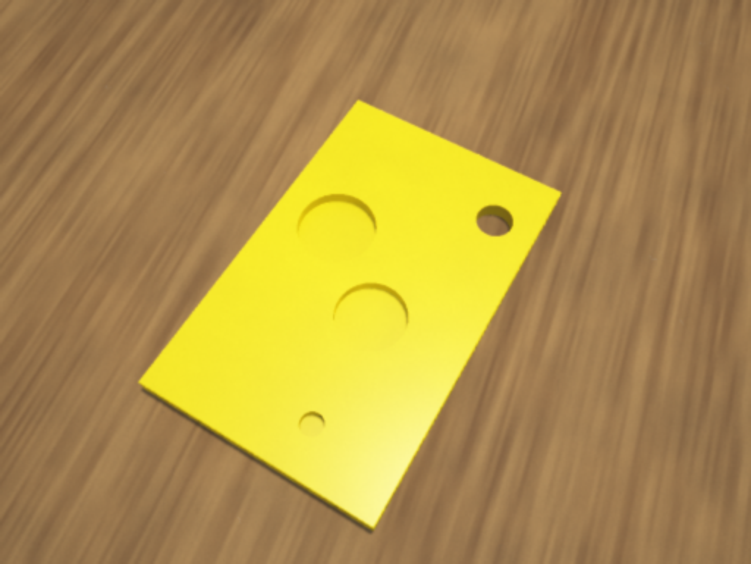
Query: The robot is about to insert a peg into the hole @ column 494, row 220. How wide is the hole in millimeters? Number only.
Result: 19
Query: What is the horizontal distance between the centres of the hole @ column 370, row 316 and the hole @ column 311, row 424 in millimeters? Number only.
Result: 56
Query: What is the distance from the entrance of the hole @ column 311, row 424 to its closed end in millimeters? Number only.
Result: 5
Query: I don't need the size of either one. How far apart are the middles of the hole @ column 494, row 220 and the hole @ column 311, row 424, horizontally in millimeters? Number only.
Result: 134
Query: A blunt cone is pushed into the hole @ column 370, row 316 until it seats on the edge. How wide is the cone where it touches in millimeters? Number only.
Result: 35
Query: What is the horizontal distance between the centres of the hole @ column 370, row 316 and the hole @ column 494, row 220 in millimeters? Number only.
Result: 80
